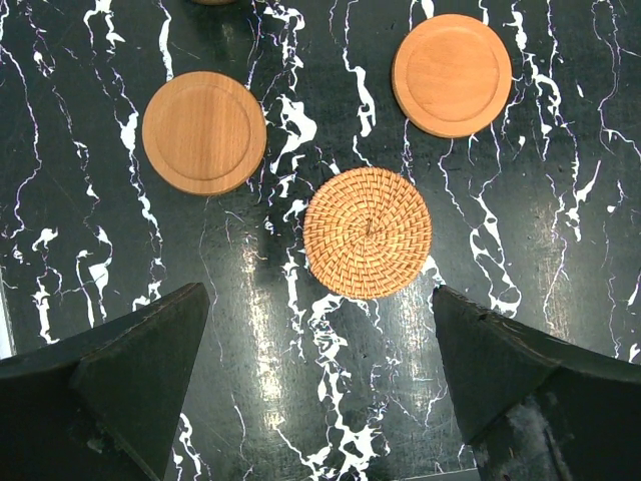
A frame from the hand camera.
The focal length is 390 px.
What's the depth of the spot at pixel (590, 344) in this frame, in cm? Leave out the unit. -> 31.2
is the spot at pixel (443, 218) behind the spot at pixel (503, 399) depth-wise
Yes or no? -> yes
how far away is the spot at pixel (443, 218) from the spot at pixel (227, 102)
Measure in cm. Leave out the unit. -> 18.4
